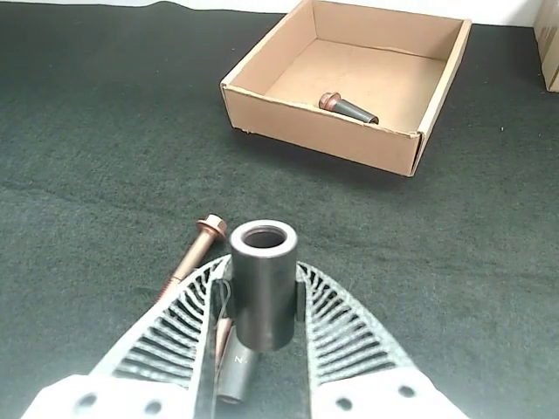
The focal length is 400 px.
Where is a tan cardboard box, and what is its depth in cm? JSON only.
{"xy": [390, 61], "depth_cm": 36.6}
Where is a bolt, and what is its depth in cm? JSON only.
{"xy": [212, 227], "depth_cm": 25.5}
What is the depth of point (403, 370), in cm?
8.3
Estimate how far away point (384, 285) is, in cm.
23.1
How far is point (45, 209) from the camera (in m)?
0.315
